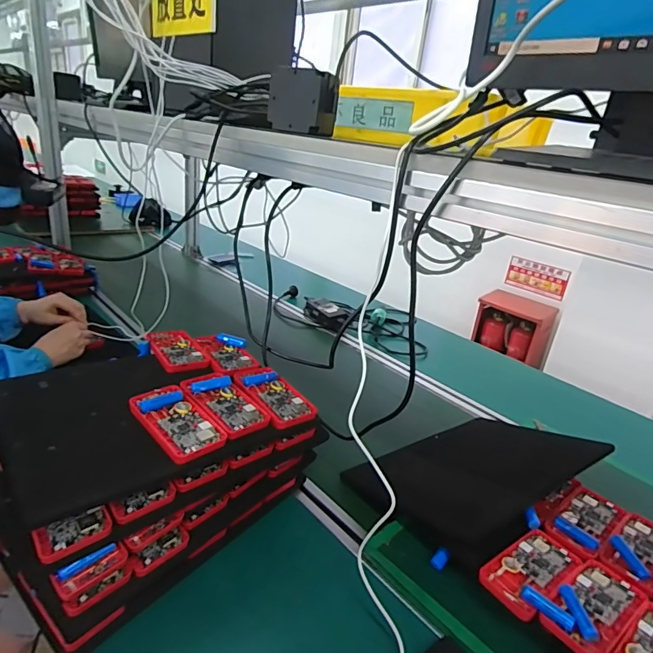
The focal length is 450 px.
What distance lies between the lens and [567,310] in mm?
1953

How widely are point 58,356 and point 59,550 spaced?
54.3cm

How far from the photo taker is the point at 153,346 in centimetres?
67.7

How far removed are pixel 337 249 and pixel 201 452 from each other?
3.471 ft

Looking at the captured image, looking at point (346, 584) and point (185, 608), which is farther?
point (346, 584)

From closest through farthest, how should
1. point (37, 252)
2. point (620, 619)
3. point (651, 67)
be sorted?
point (651, 67)
point (620, 619)
point (37, 252)

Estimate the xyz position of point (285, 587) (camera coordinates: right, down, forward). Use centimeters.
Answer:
(-4.9, 31.4, 53.8)

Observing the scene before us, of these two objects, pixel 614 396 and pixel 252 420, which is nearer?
pixel 252 420

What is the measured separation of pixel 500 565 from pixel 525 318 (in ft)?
6.402

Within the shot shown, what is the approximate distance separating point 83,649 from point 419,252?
26.52 inches

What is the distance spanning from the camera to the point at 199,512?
526 millimetres

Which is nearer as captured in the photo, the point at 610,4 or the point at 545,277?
the point at 610,4

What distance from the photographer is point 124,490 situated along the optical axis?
430mm

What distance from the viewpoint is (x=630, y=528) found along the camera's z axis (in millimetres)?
581

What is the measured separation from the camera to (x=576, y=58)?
0.394 metres

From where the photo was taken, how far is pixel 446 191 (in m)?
0.425

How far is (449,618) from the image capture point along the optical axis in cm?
49.9

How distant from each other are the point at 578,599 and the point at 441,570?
0.145 metres

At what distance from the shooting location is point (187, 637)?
1.560 ft

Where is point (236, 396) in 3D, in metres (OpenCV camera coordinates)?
(-0.117, 0.091, 0.583)

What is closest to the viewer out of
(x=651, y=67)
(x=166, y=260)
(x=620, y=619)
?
(x=651, y=67)

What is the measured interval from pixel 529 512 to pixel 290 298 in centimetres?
101.7

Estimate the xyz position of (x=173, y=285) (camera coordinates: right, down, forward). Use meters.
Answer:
(-0.550, -0.148, 1.609)
